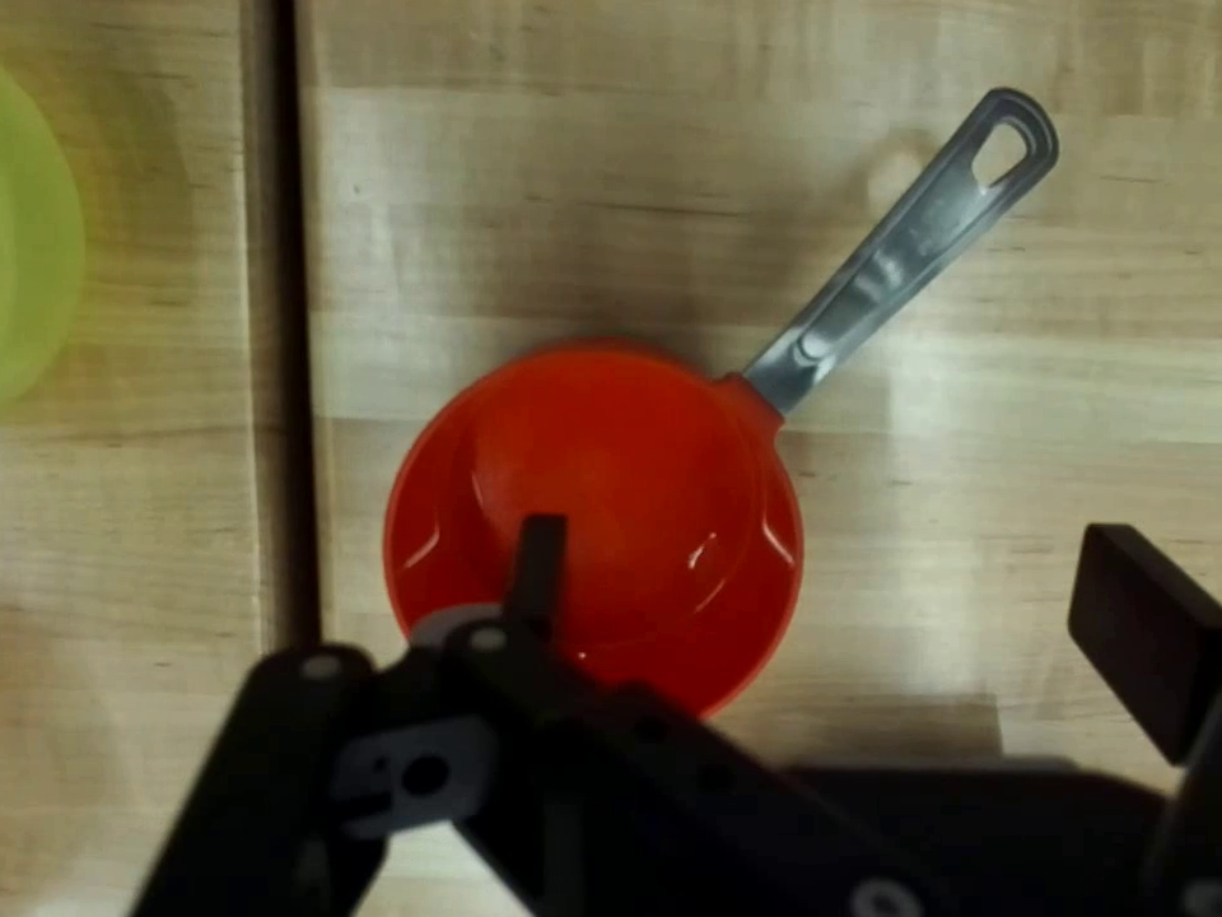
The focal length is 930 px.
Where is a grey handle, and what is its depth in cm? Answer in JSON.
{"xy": [946, 208], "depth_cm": 19.1}
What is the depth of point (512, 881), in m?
0.107
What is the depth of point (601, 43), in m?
0.219
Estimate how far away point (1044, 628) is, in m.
0.252
